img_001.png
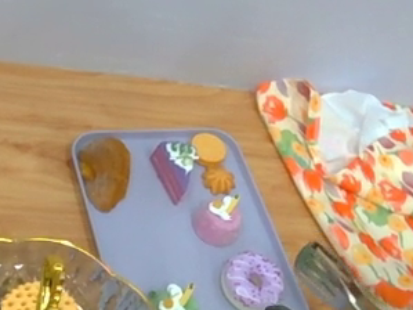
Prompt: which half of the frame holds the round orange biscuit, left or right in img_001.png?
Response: left

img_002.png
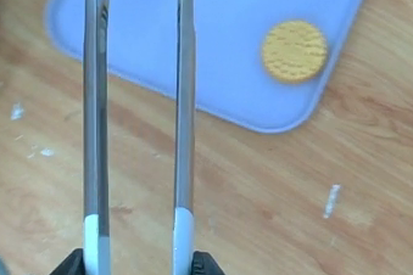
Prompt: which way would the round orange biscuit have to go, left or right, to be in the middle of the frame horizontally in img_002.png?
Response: left

